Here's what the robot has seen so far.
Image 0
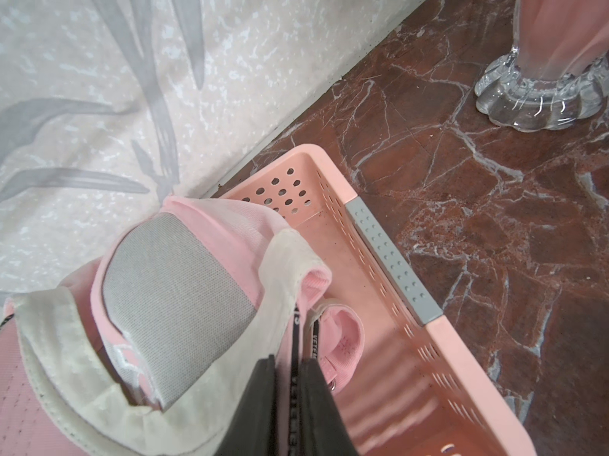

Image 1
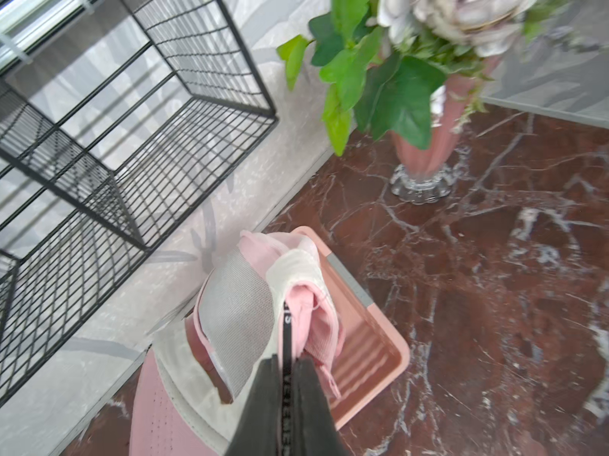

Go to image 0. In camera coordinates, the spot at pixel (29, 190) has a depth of 23.5 centimetres.
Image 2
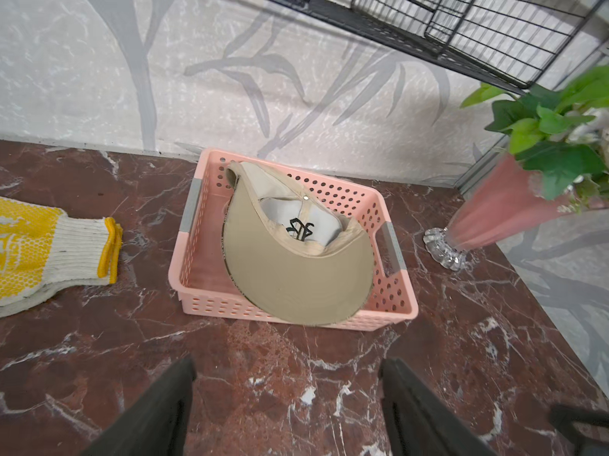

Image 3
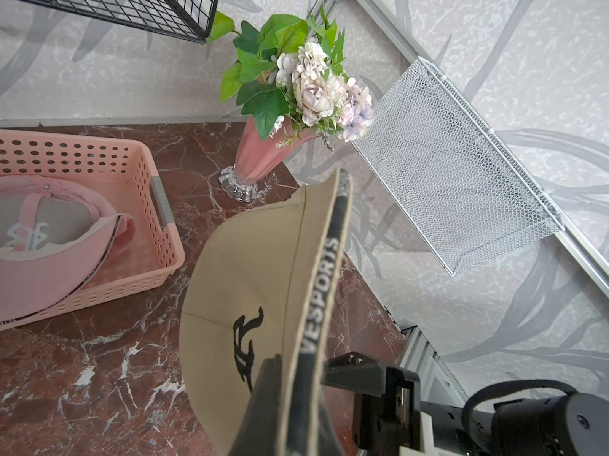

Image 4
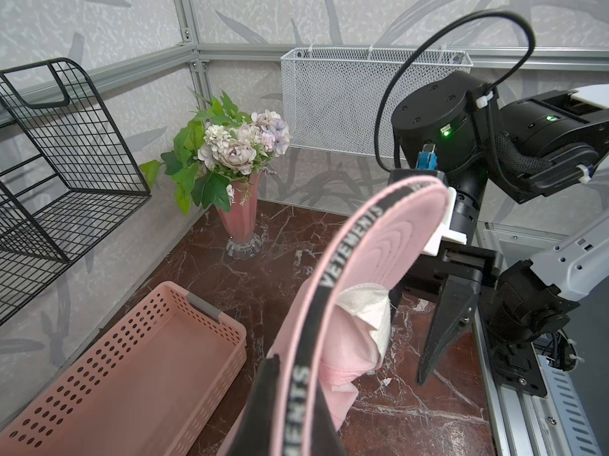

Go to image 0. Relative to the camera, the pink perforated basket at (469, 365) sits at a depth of 12.2 centimetres.
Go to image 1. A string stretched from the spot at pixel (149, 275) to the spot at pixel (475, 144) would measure 59.3 centimetres.
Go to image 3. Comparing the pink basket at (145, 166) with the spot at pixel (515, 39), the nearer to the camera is the pink basket at (145, 166).
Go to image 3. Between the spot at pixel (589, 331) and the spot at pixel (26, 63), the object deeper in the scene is the spot at pixel (589, 331).
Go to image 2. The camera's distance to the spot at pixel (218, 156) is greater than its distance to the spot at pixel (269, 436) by 9.6 centimetres.
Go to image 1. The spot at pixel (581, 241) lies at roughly 34.6 centimetres from the camera.
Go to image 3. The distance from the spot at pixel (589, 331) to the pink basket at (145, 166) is 85.0 centimetres.
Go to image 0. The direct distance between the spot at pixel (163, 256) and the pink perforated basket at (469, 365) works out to 15.4 centimetres.
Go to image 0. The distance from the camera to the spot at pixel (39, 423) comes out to 13.4 centimetres.
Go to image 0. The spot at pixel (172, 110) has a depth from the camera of 27.5 centimetres.
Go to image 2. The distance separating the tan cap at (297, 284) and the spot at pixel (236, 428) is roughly 15.5 centimetres.
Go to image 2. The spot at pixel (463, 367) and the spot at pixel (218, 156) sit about 47.8 centimetres from each other.
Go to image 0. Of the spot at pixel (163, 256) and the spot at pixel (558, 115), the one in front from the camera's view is the spot at pixel (163, 256).
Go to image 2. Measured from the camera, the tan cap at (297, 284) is 26.3 centimetres away.
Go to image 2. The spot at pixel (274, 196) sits 36.6 centimetres from the camera.
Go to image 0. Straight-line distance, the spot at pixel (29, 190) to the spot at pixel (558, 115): 48.9 centimetres.
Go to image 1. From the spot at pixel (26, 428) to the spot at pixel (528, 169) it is 87.8 centimetres.
